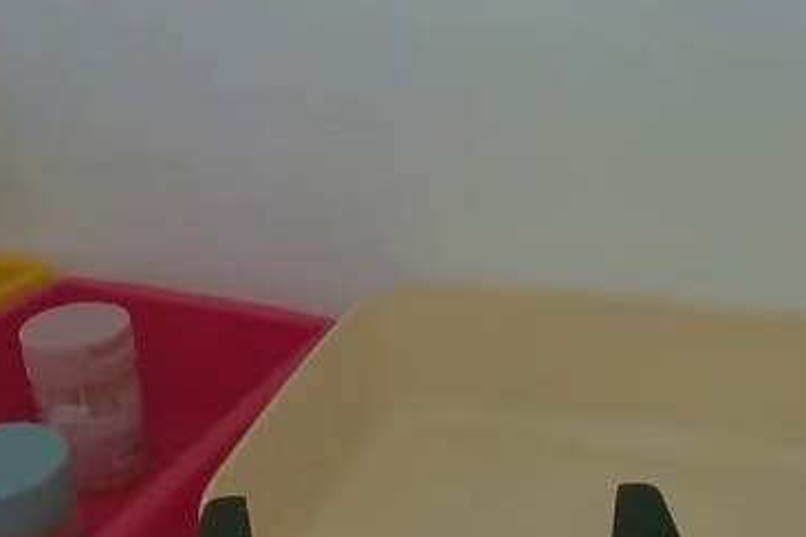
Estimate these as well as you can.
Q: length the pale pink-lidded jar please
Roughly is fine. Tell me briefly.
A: Somewhere around 9 cm.
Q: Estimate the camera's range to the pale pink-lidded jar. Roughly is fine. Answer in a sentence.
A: It's 38 cm away.
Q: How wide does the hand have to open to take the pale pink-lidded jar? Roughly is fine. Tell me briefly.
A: About 5 cm across.
